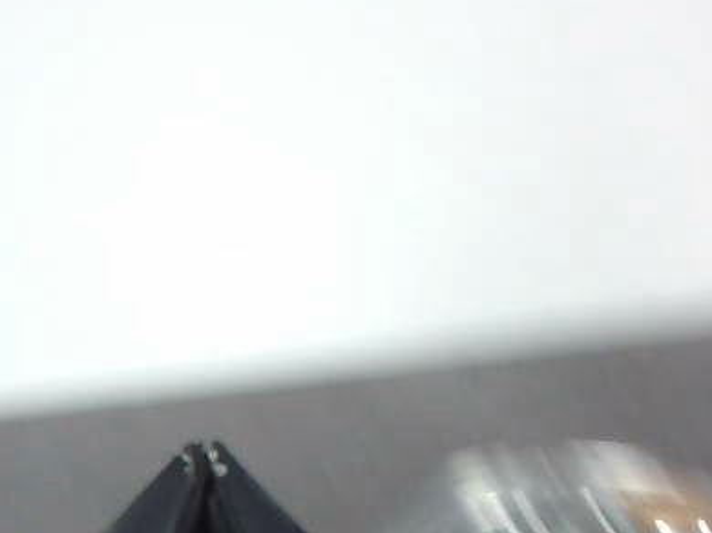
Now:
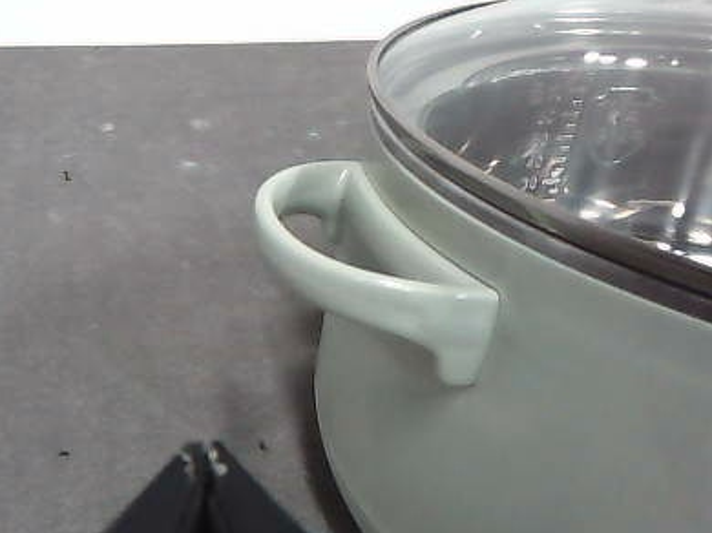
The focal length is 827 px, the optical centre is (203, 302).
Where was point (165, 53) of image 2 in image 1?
[201, 391]
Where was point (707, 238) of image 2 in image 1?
out of view
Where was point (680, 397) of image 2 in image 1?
out of view
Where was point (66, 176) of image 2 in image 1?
out of view
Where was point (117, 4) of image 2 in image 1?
[160, 354]
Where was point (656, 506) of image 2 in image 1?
out of view
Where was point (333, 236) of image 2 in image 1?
out of view
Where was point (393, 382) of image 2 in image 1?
out of view
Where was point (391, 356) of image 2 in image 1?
out of view
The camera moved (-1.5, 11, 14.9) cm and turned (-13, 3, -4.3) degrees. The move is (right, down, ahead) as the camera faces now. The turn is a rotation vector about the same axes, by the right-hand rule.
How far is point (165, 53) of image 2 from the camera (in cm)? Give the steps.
Match in image 1: (201, 391)
Lens distortion: small
Without the rotation = (201, 391) rotated by (13, -3, 4.3) degrees = (158, 201)
Parallax in y = 201 - 53 = 148 px
Pixels from centre = 201 - 302 = -101 px
Depth = (focal length · move down - pixels from centre · move ahead) / parallax = (827 · 11 - (-101) · 14.9) / 148 = (9097 - (-1504.9)) / 148 = 10601.9 / 148 = 71.6 cm
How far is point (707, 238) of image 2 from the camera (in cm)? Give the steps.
Match in image 1: out of view, so can't triangulate
Estimated depth ≈ 33.2 cm
